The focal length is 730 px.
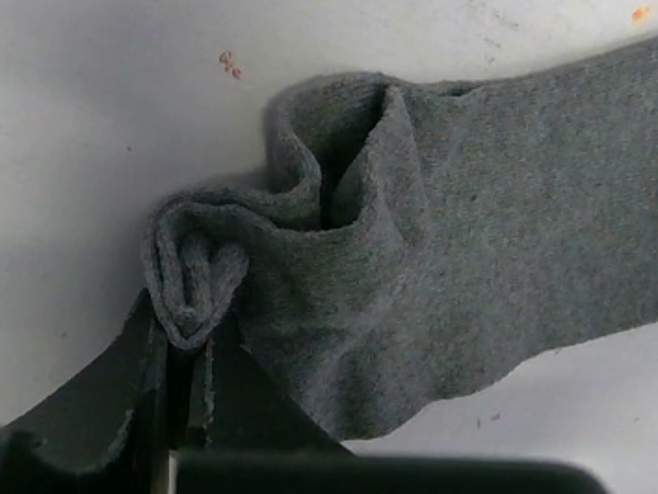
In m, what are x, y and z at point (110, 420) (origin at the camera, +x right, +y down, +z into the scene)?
(-0.025, 0.020, 0.080)

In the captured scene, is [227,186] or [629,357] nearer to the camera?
[227,186]

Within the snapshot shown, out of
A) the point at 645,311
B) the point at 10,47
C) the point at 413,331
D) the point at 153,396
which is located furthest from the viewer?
the point at 645,311

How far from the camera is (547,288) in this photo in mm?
208

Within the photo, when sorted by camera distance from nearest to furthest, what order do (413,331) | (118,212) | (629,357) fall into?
(118,212), (413,331), (629,357)

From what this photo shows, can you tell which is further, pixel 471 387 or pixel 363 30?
pixel 471 387

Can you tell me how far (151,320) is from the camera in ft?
0.395

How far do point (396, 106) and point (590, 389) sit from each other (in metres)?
0.144

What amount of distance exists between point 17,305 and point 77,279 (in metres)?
0.012

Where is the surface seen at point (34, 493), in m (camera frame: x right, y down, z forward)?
(-0.017, 0.014, 0.040)

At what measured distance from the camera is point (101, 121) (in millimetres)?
126

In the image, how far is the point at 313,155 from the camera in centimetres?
14.9

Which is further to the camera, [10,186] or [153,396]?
[10,186]

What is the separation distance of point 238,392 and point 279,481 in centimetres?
6.0

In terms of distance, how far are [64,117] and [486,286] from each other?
0.381 feet

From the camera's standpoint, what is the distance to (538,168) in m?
0.185

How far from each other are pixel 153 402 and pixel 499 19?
0.118 metres

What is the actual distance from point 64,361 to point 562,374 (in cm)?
15.8

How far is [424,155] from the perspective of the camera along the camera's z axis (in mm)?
163

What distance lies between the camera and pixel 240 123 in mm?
142

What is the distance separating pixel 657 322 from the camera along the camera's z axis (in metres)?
0.252

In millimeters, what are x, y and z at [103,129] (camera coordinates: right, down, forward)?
(-41, -21, 127)

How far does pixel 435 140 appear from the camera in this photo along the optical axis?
163 millimetres
